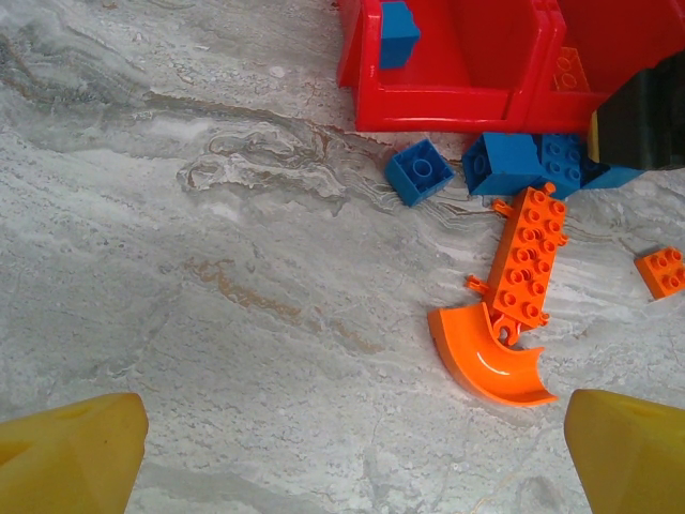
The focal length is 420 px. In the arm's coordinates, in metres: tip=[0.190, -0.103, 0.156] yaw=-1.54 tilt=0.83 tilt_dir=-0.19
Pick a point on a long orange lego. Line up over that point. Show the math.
Long orange lego: pixel (526, 257)
Spot straight below the gripper: (289, 415)
Offset right in the image ~ 0.144 m
Offset up in the image ~ 0.095 m
Image right, in the arm's axes = (cos(yaw), sin(yaw)) = (cos(-1.54), sin(-1.54)) = (0.031, -1.000)
Image up, in the arm's axes = (-sin(yaw), cos(yaw)) = (1.000, 0.031)
Move = offset right * image right + offset up * image up = 0.144 * (0.031, -1.000) + 0.095 * (1.000, 0.031) = (0.099, -0.141) m
Goal = tip + move = (0.190, -0.103) + (0.099, -0.141) = (0.289, -0.244) m
Length of the move = sqrt(0.099**2 + (-0.141)**2) = 0.172 m
Lined up to begin with (within 0.02 m)? 0.172 >= 0.02, so no
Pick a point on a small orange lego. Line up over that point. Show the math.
Small orange lego: pixel (664, 271)
Spot straight below the gripper: (289, 415)
Offset right in the image ~ 0.267 m
Offset up in the image ~ 0.098 m
Image right, in the arm's axes = (cos(yaw), sin(yaw)) = (cos(-1.54), sin(-1.54)) = (0.031, -1.000)
Image up, in the arm's axes = (-sin(yaw), cos(yaw)) = (1.000, 0.031)
Move = offset right * image right + offset up * image up = 0.267 * (0.031, -1.000) + 0.098 * (1.000, 0.031) = (0.106, -0.264) m
Goal = tip + move = (0.190, -0.103) + (0.106, -0.264) = (0.296, -0.367) m
Length of the move = sqrt(0.106**2 + (-0.264)**2) = 0.284 m
Lined up to begin with (within 0.02 m)? 0.284 >= 0.02, so no
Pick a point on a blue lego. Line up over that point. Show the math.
Blue lego: pixel (397, 33)
Spot straight below the gripper: (289, 415)
Offset right in the image ~ 0.058 m
Offset up in the image ~ 0.247 m
Image right, in the arm's axes = (cos(yaw), sin(yaw)) = (cos(-1.54), sin(-1.54)) = (0.031, -1.000)
Image up, in the arm's axes = (-sin(yaw), cos(yaw)) = (1.000, 0.031)
Move = offset right * image right + offset up * image up = 0.058 * (0.031, -1.000) + 0.247 * (1.000, 0.031) = (0.249, -0.050) m
Goal = tip + move = (0.190, -0.103) + (0.249, -0.050) = (0.439, -0.153) m
Length of the move = sqrt(0.249**2 + (-0.050)**2) = 0.254 m
Lined up to begin with (within 0.02 m)? 0.254 >= 0.02, so no
